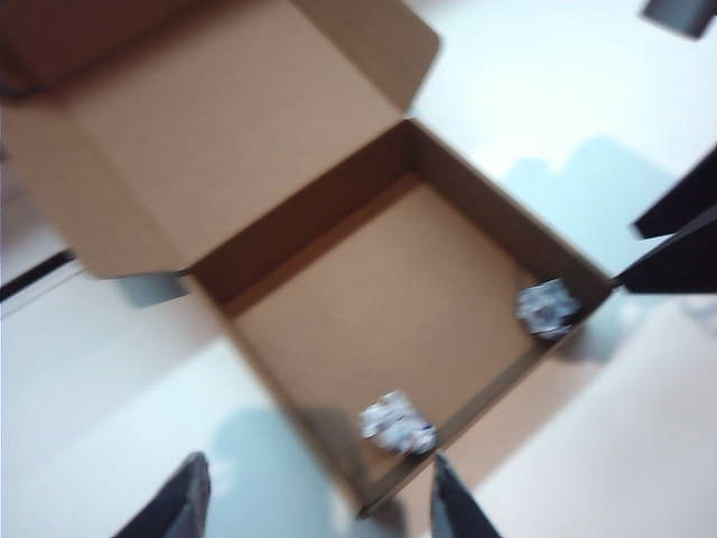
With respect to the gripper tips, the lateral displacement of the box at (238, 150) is 3.4 in to the left.
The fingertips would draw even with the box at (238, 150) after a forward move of 11.6 in.
